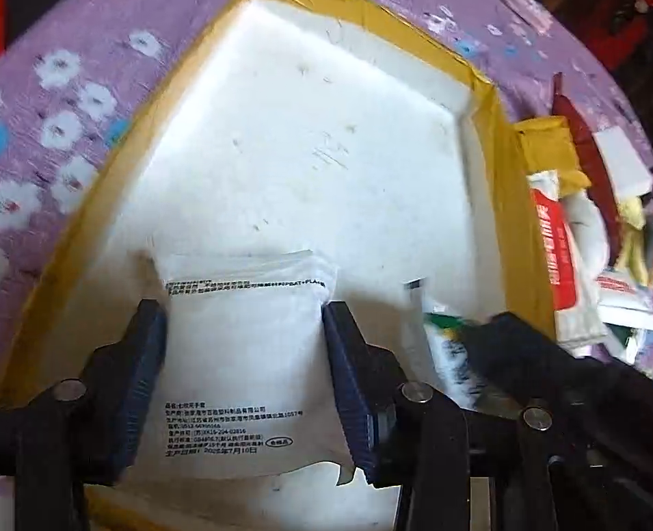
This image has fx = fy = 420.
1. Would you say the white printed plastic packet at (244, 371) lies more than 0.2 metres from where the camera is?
no
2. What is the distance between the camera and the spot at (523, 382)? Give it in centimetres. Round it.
13 centimetres
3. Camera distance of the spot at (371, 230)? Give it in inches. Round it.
8 inches
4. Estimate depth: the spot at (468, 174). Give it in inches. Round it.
11 inches
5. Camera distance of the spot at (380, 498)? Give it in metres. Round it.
0.15 metres
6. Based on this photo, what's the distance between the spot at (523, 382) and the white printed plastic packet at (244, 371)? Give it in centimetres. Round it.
9 centimetres
